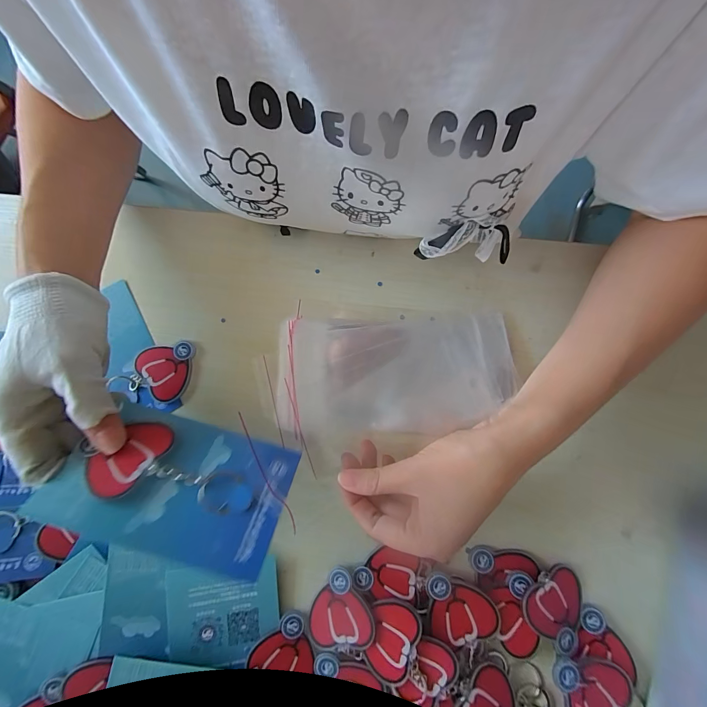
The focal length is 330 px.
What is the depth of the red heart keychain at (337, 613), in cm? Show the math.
Edge pixels: (340, 567), (340, 650)
Actual size ≈ 6.2 cm
Size in pixels = 650 − 567 = 83 px
Distance = focal length × actual size / size in pixels = 330 × 6.2 / 83 = 24.7 cm
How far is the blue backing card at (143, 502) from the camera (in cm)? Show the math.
Edge pixels: (33, 489), (265, 558)
Actual size ≈ 14.7 cm
Size in pixels = √((265 − 33)² + (558 − 489)²) = 242 px
Distance = focal length × actual size / size in pixels = 330 × 14.7 / 242 = 20.0 cm
